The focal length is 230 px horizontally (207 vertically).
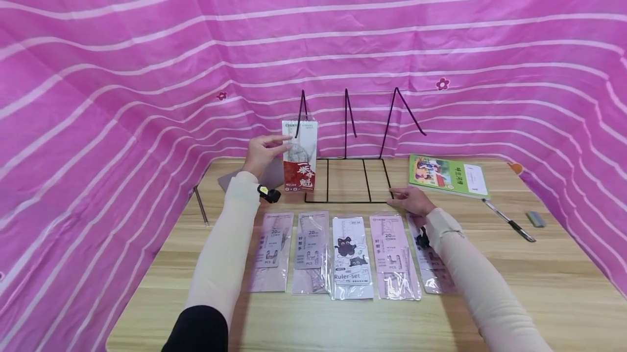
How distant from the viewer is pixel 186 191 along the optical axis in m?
0.677

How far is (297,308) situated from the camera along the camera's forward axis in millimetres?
459

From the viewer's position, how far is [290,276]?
1.650 feet

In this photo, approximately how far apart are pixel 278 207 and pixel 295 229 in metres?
0.094

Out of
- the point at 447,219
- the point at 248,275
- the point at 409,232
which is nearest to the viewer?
the point at 447,219

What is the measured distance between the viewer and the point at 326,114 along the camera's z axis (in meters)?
0.670

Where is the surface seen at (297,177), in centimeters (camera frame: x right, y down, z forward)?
(-5.1, 0.5, 58.9)

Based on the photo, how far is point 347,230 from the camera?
58.1 cm

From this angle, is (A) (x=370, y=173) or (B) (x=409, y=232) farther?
(A) (x=370, y=173)

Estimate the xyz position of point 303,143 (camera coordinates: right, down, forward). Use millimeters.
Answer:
(-33, -86, 547)

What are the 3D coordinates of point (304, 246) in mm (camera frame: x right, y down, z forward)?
(-30, 189, 551)

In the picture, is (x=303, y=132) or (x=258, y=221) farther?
(x=258, y=221)

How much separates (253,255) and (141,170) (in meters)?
0.328

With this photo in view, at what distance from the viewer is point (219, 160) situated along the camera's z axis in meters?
0.826

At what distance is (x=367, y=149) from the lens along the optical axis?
75.8 centimetres

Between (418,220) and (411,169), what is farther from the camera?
(411,169)

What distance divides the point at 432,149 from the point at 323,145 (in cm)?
36.3

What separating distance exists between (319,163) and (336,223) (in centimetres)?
26.8

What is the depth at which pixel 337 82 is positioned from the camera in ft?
1.976

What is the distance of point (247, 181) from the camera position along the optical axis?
1.495 feet

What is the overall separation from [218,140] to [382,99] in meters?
0.517

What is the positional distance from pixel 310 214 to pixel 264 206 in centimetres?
13.8

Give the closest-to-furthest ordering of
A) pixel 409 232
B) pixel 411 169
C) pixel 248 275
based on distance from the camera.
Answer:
pixel 248 275 < pixel 409 232 < pixel 411 169
